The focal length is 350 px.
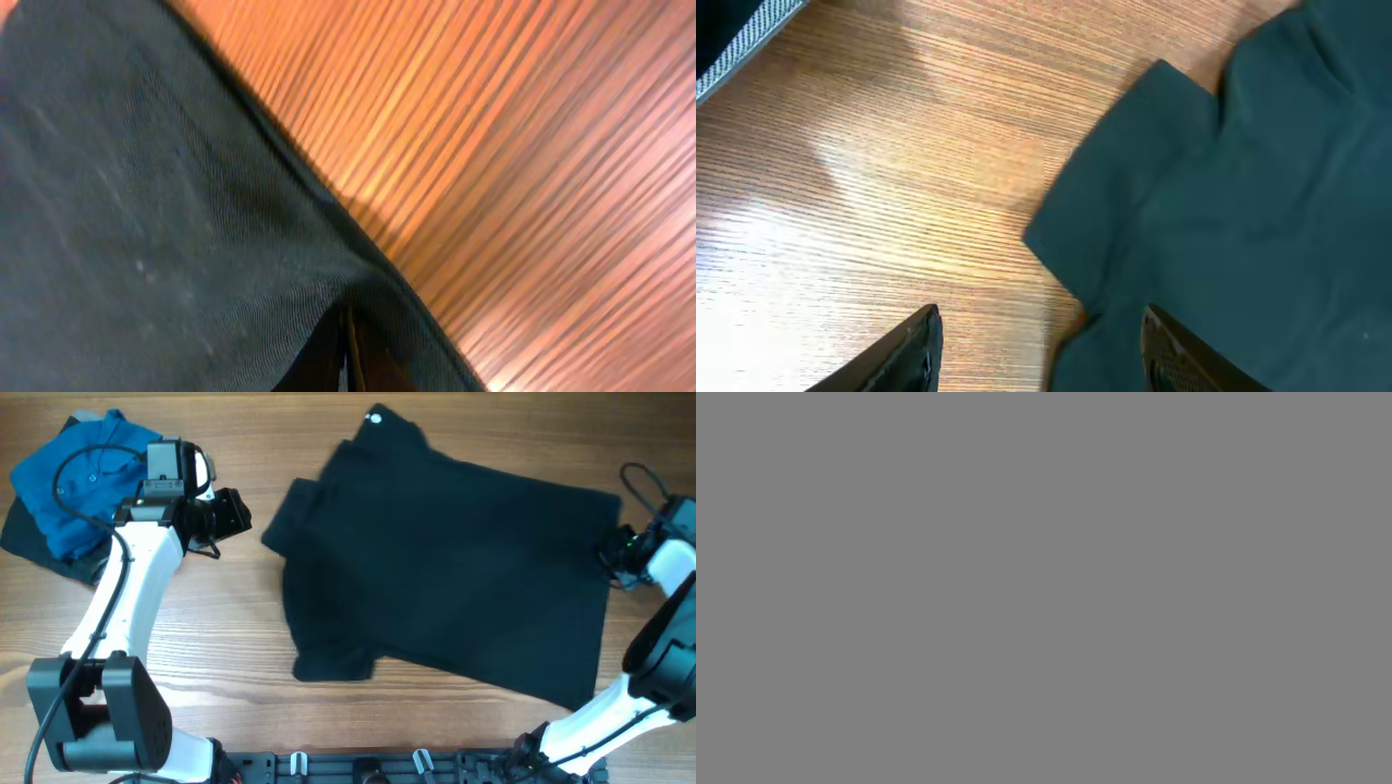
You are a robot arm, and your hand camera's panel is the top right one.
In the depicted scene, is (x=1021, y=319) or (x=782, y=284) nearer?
(x=782, y=284)

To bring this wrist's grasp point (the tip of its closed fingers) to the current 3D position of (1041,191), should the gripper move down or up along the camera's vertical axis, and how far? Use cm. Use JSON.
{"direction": "up", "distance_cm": 3.8}

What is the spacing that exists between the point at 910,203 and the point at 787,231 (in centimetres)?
6.3

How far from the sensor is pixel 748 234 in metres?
0.18

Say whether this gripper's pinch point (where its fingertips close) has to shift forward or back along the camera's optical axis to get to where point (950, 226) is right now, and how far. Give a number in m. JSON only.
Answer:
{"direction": "forward", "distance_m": 0.118}

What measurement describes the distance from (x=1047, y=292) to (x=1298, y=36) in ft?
0.96

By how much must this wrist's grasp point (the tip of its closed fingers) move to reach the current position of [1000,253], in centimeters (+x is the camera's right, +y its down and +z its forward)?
(-2.7, 0.2, 12.9)

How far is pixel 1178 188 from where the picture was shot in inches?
10.31

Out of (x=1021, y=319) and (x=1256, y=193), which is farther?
(x=1256, y=193)

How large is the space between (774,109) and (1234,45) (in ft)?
1.03

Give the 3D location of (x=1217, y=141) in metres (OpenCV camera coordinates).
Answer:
(0.133, -0.043, 0.271)

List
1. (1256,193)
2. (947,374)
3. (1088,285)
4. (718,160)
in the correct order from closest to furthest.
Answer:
(718,160) < (947,374) < (1088,285) < (1256,193)

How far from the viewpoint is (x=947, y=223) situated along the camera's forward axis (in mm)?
212

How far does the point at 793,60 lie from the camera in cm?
18.4

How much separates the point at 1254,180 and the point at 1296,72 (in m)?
0.10

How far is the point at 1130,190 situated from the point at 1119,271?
5.8 cm

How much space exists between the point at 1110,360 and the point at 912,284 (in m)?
0.15

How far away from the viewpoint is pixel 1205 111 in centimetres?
26.8

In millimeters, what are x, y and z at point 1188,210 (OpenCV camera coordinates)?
(107, 10, 264)

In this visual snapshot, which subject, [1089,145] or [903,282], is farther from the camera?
[1089,145]

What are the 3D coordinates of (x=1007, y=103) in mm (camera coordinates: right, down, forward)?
(-23, -59, 221)

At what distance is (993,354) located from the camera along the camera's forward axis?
22.5 cm

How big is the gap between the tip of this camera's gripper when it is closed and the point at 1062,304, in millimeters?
149

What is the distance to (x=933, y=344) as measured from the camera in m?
0.09

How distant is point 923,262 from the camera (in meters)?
0.21

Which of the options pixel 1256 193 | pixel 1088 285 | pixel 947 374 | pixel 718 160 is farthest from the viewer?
pixel 1256 193

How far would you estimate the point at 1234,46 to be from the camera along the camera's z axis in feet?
0.91
